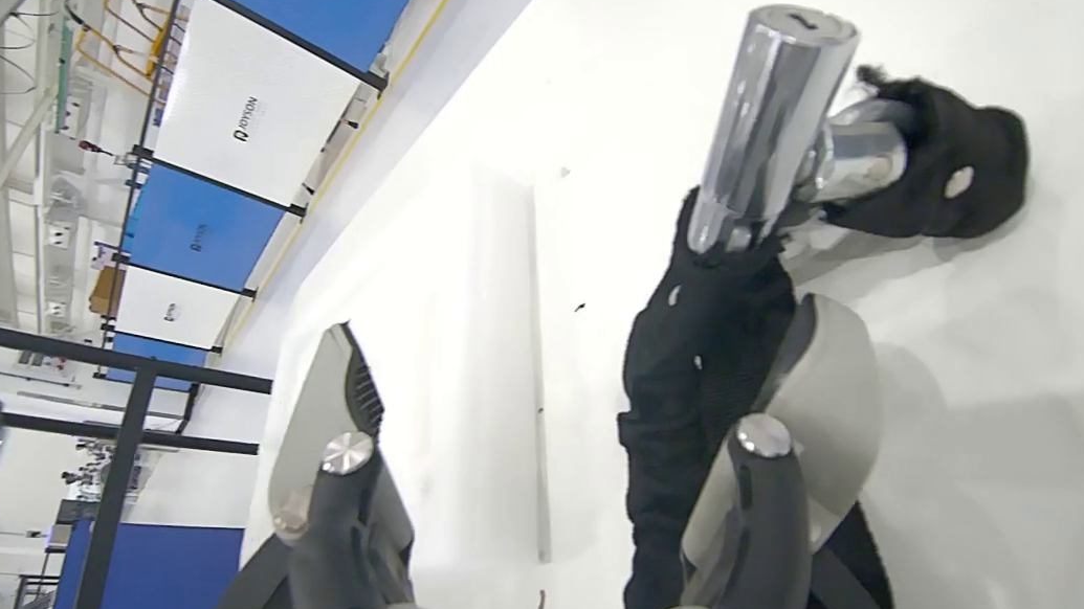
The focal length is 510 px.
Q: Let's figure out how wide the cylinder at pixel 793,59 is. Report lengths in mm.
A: 19 millimetres.
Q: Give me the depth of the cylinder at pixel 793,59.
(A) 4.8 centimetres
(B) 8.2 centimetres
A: B
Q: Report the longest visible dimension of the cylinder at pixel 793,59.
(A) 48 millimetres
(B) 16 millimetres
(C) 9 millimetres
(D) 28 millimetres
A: A
